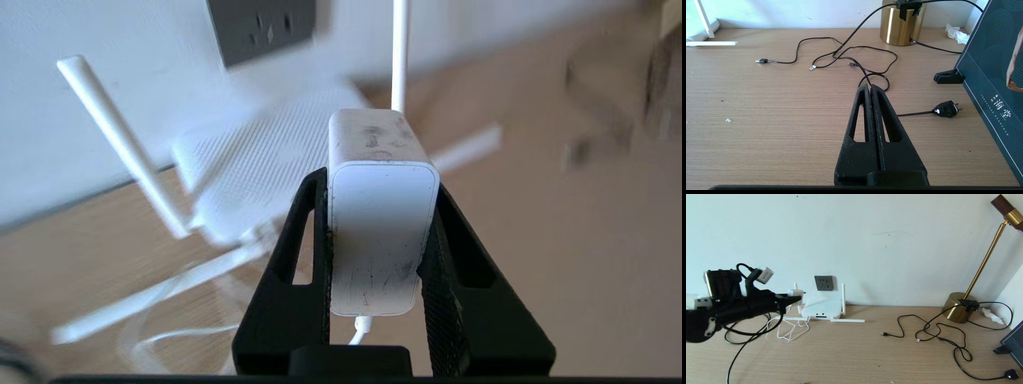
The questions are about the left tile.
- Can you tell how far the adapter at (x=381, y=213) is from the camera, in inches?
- That's 3.7in.
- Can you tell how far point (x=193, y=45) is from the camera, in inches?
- That's 10.7in.
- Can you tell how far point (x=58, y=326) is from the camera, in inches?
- That's 11.4in.
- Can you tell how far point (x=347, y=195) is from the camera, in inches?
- That's 3.6in.
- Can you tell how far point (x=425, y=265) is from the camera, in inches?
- That's 3.9in.
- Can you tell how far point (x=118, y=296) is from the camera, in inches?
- That's 11.9in.
